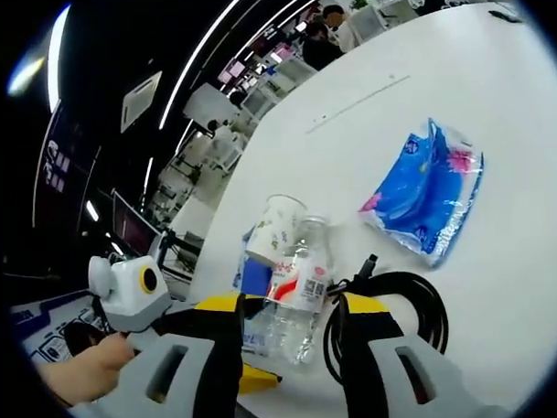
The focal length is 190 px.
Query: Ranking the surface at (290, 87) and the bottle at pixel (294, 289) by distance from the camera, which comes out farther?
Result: The surface at (290, 87)
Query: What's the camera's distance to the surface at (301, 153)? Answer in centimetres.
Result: About 41.9 centimetres
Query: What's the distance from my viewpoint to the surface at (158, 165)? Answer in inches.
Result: About 179.7 inches
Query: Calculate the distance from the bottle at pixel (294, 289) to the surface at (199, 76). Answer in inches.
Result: About 241.9 inches
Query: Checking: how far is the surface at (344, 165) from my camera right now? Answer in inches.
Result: About 11.2 inches
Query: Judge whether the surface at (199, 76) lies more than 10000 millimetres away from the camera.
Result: No
